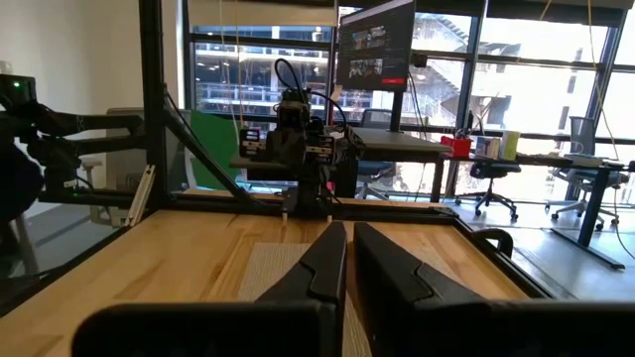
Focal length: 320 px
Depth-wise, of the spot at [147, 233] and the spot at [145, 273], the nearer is the spot at [145, 273].
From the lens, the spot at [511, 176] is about 3.6 m away.
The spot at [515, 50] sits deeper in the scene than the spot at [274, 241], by 2.9 m.
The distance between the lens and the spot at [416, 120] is 3.6 m.
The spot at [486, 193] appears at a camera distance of 3.5 m.
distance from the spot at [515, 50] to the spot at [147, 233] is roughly 4.1 m
